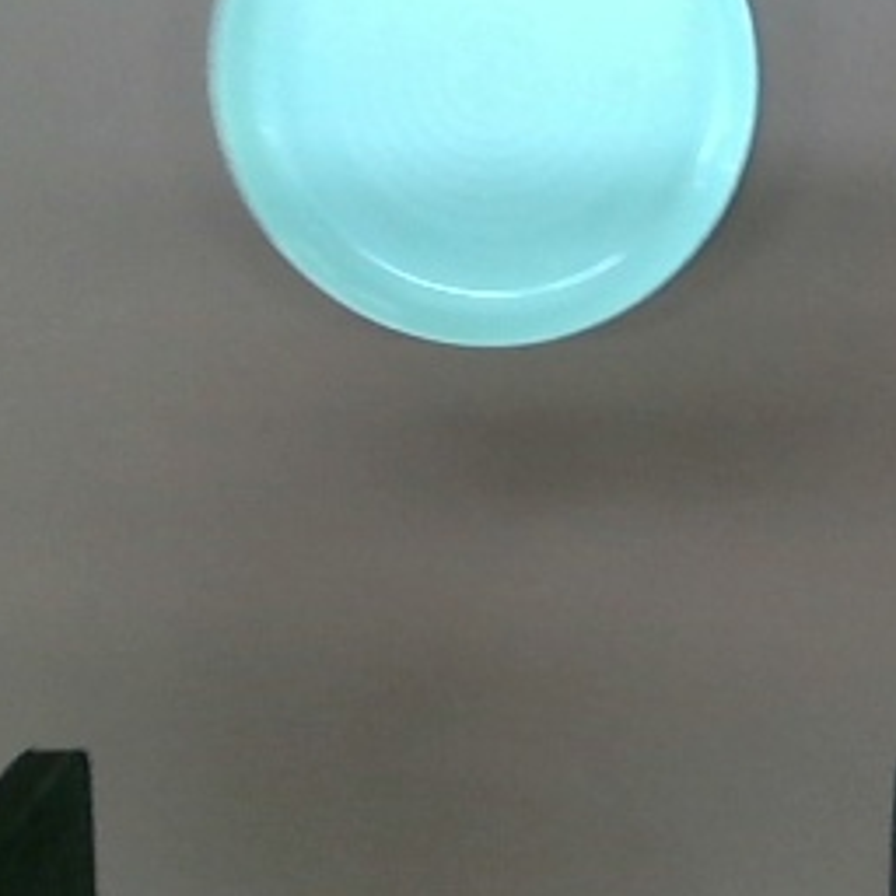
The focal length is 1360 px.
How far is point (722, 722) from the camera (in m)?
0.52
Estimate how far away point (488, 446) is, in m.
0.50
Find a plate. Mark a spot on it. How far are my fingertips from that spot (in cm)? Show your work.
Where the fingertips would meet: pixel (496, 787), depth ≈ 16.4 cm
Plate: pixel (488, 40), depth ≈ 46.9 cm
Forward = object depth - fingertip depth = 46.9 - 16.4 = 30.5 cm
Right of the fingertips ≈ -2.2 cm
Down from the fingertips ≈ -14.3 cm
Distance = √(forward² + right² + down²) = √(30.5² + (-2.2)² + (-14.3)²) = 33.8 cm
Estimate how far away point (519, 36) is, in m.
0.47
